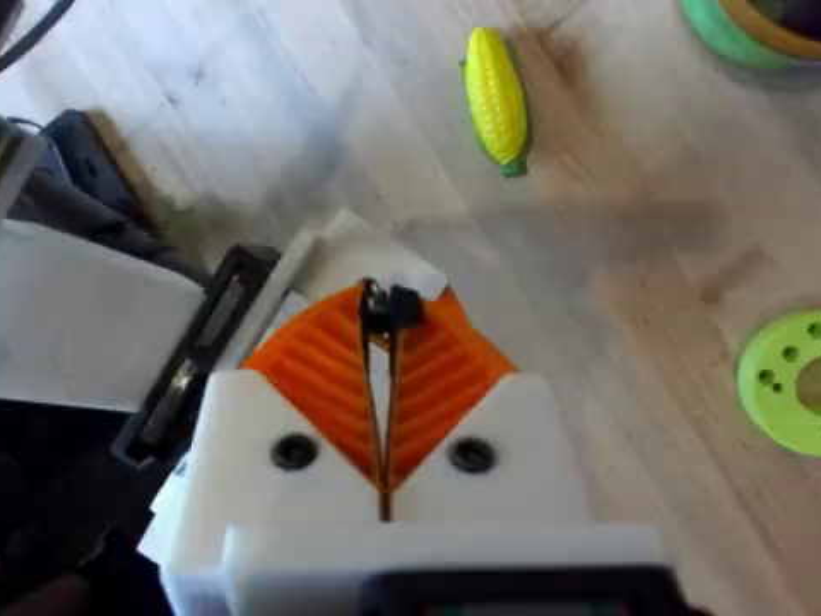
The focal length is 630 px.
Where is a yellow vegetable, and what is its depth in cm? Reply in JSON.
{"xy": [495, 94], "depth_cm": 38.4}
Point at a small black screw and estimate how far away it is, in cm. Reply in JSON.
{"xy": [390, 308], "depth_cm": 17.9}
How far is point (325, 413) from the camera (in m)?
0.14
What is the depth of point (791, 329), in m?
0.38
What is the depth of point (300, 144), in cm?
44.2
